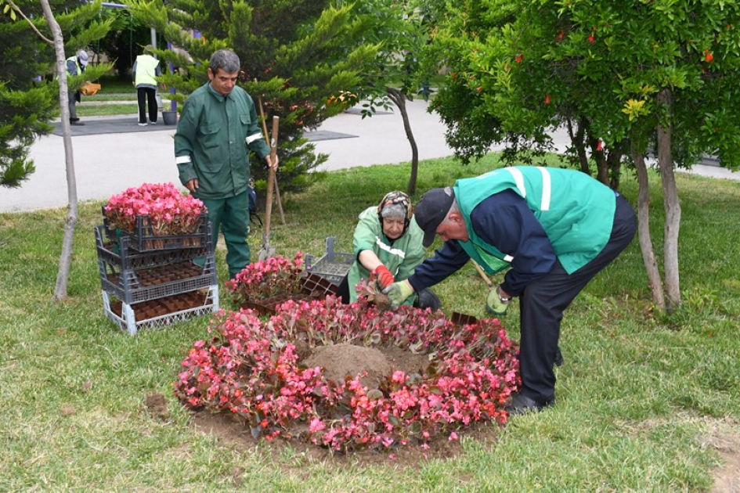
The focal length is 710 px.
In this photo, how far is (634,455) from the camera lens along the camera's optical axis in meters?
3.67

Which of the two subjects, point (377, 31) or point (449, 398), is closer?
point (449, 398)

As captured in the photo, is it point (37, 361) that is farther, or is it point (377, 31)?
point (377, 31)

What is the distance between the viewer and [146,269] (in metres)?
5.44

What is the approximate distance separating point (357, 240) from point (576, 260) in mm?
1647

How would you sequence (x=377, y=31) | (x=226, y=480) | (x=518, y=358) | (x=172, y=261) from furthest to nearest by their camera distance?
1. (x=377, y=31)
2. (x=172, y=261)
3. (x=518, y=358)
4. (x=226, y=480)

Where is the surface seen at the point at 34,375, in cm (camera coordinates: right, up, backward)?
(-216, -83, -459)

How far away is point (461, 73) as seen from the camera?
842 cm

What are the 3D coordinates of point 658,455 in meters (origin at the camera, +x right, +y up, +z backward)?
(1.51, -1.09, -3.71)

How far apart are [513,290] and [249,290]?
2.65m

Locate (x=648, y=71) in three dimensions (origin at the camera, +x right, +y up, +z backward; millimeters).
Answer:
(1921, 1206, -4906)

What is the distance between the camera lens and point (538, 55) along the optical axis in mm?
5574

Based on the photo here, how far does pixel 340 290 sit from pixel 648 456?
2821 millimetres

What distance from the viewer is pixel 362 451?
3.77m

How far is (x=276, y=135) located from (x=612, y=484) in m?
4.43

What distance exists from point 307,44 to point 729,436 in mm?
6479

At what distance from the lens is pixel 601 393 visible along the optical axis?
14.5 ft

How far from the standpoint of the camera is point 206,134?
6.17m

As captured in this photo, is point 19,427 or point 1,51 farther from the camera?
point 1,51

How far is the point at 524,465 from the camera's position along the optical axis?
143 inches

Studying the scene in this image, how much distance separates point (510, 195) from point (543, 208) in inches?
8.2

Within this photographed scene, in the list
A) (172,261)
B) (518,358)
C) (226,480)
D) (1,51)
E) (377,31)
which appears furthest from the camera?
(377,31)

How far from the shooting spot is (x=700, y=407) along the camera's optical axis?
4262 millimetres
